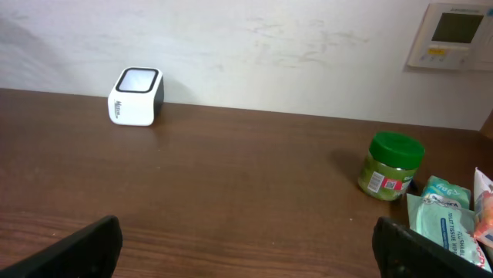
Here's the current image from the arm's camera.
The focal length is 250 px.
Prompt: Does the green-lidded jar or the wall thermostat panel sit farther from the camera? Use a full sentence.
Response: For the green-lidded jar versus the wall thermostat panel, the deeper object is the wall thermostat panel.

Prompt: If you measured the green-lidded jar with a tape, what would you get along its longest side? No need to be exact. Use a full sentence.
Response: From one end to the other, the green-lidded jar is roughly 100 millimetres.

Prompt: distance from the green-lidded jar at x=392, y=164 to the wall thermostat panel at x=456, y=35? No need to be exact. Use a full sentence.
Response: The vector from the green-lidded jar to the wall thermostat panel has a length of 394 millimetres.

